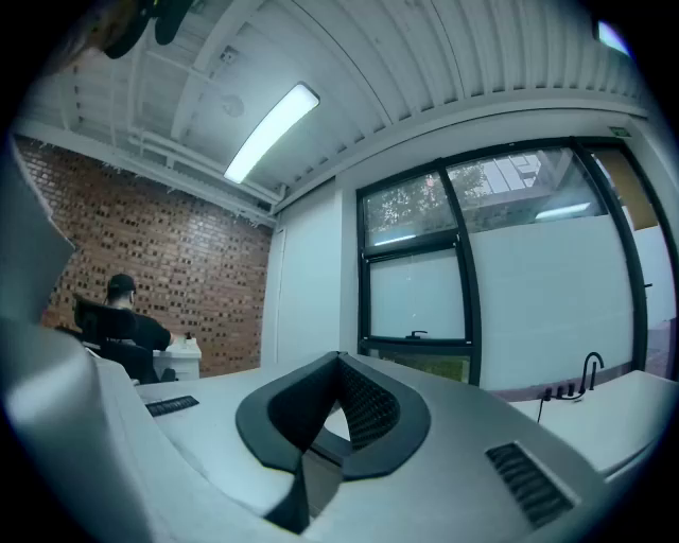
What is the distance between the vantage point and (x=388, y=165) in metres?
2.332

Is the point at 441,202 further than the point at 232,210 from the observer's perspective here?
No

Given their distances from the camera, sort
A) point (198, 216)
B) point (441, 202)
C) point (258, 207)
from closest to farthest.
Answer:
point (441, 202) → point (198, 216) → point (258, 207)

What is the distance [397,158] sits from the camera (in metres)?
2.183

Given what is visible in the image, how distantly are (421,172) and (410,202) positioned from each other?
56.5 centimetres

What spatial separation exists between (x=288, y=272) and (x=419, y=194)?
2.583m

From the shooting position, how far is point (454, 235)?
166.3 cm

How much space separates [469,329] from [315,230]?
2587 mm

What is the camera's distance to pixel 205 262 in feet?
8.076

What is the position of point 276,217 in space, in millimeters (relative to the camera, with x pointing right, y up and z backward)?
(-1452, 1374, -3788)

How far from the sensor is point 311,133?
2.114 metres

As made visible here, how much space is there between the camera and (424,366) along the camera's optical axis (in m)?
1.613

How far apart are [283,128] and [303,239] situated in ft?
5.796

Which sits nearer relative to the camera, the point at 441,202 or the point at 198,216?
the point at 441,202

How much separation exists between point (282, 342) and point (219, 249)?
2.109 meters

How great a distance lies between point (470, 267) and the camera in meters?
1.490

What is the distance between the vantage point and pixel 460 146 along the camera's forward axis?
5.492ft

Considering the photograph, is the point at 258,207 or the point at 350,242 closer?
the point at 350,242

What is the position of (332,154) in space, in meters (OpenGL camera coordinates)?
(-0.034, 2.138, -2.523)

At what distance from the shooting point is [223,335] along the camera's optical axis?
2.505 metres

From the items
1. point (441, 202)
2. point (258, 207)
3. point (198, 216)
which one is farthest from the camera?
point (258, 207)

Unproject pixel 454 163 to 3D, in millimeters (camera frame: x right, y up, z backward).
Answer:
(1804, 1641, -1813)

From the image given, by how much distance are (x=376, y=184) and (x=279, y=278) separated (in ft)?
8.379
